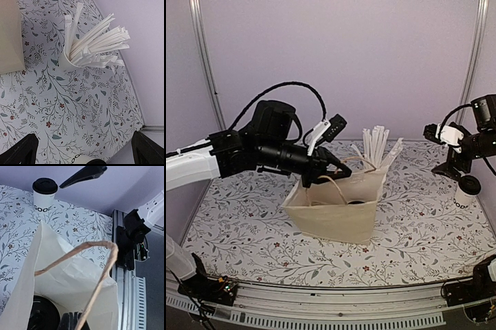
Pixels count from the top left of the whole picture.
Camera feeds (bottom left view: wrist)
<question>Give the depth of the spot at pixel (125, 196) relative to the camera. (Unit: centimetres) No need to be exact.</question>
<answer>It's about 67 centimetres away.</answer>
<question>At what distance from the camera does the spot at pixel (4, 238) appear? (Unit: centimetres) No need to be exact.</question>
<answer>Somewhere near 46 centimetres.</answer>
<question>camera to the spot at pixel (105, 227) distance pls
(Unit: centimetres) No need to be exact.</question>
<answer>I'd say 63 centimetres.</answer>
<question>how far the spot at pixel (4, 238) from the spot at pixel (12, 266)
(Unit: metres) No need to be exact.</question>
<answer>Estimated: 0.11 metres.</answer>
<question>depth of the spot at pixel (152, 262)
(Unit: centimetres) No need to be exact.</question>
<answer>Close to 58 centimetres.</answer>
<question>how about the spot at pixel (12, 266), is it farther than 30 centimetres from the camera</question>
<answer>yep</answer>
